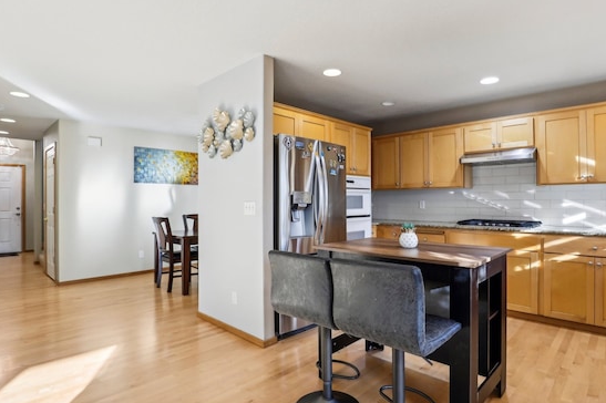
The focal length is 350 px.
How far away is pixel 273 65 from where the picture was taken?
298 cm

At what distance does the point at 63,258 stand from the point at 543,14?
20.2 ft

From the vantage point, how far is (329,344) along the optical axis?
1.98 meters

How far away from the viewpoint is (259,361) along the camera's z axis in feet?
8.68

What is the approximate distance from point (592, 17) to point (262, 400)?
3.21 m

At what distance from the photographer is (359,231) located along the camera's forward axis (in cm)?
404

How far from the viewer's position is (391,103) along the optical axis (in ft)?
14.1

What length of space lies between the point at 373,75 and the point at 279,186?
1428 mm

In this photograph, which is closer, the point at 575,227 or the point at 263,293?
the point at 263,293

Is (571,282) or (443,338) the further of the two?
(571,282)

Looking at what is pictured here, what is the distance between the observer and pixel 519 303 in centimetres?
349

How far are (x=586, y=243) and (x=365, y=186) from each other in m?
2.23

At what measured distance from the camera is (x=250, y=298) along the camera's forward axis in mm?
3017

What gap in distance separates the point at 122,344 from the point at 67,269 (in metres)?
2.90

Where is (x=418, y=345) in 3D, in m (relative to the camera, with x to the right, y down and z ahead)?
(0.48, 0.61, 1.45)

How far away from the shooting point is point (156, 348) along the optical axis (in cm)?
294

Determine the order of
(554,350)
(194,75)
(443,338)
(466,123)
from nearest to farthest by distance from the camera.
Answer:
1. (443,338)
2. (554,350)
3. (194,75)
4. (466,123)

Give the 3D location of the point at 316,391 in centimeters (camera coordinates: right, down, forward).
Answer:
(9, 119, 219)

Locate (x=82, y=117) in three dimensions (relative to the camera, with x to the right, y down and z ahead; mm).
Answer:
(-3121, -1186, 5113)

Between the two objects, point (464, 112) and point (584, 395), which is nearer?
point (584, 395)

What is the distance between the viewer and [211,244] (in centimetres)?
349

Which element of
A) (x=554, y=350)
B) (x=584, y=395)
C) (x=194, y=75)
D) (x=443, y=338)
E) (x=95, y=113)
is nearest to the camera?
(x=443, y=338)

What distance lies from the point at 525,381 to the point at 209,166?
3102mm
